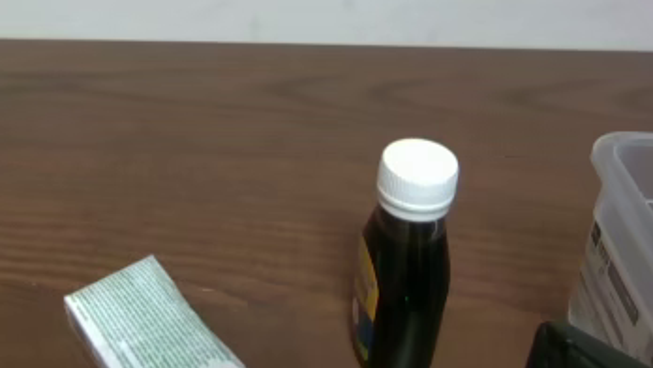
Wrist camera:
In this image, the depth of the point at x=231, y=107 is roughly 0.491 m.
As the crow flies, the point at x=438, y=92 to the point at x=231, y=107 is 0.174 m.
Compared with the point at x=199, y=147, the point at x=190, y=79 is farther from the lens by 0.087 m.
